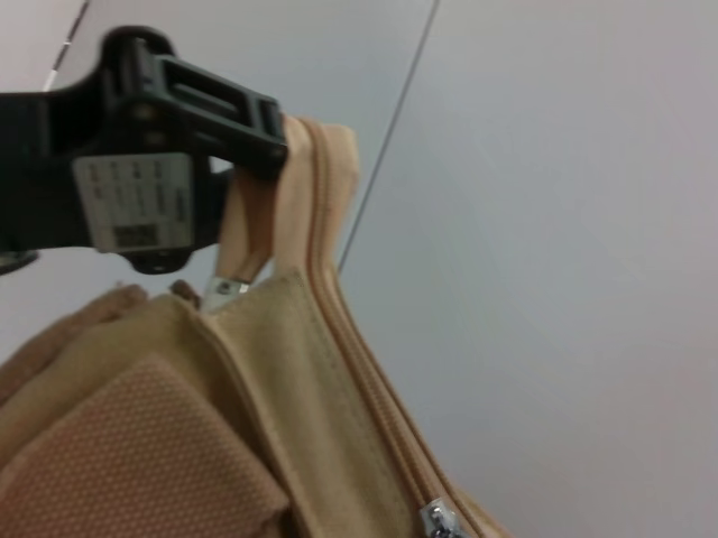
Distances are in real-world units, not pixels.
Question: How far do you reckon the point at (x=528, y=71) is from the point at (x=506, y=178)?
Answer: 89 mm.

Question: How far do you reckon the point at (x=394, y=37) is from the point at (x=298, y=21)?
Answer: 102 mm.

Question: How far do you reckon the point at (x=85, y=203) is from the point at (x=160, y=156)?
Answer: 30 mm.

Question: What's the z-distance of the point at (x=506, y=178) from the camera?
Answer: 487 mm.

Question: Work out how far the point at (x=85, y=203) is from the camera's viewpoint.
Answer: 205 mm.

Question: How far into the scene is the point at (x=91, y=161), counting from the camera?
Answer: 194 mm.

